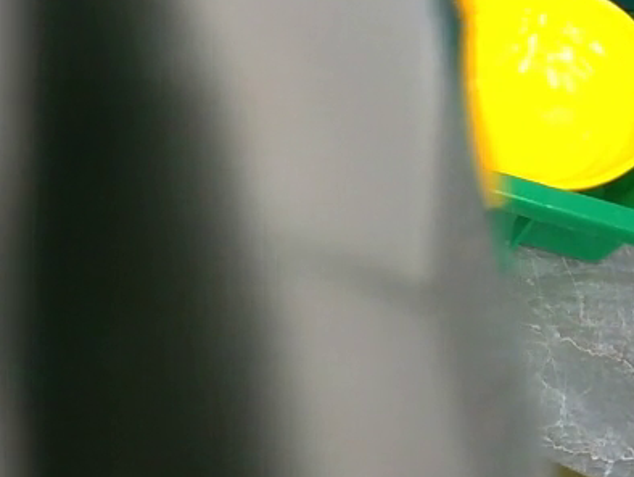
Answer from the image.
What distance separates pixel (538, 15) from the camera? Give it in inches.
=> 12.8 inches.
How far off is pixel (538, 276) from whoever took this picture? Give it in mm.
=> 315 millimeters.
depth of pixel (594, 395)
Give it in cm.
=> 29.0 centimeters.
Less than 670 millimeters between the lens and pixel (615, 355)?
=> Yes.
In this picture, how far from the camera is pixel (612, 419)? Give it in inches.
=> 11.2 inches.
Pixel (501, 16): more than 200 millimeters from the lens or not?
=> Yes.
